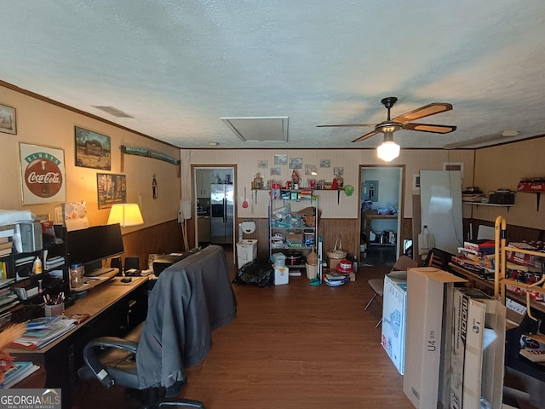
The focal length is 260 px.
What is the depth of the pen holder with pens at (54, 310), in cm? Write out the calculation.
Edge pixels: (44, 310), (64, 309)
Physical span ≈ 13.8 cm
Apparent span = √((64 − 44)² + (310 − 309)²) = 20 px
Distance from the camera = focal length × physical span / apparent span = 260 × 13.8 / 20 = 179.4 cm
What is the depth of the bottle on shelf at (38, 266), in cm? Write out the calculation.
Edge pixels: (37, 255), (37, 274)
Physical span ≈ 13.1 cm
Apparent span = 274 − 255 = 19 px
Distance from the camera = focal length × physical span / apparent span = 260 × 13.1 / 19 = 179.3 cm
